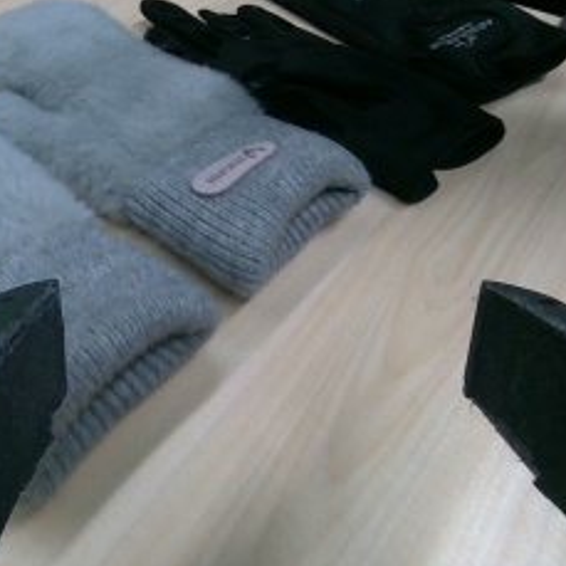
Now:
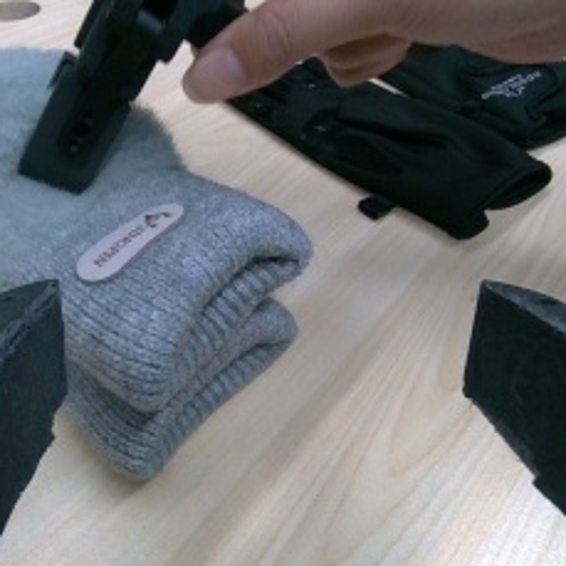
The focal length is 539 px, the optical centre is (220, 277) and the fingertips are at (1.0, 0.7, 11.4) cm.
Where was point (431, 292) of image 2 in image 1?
[377, 264]
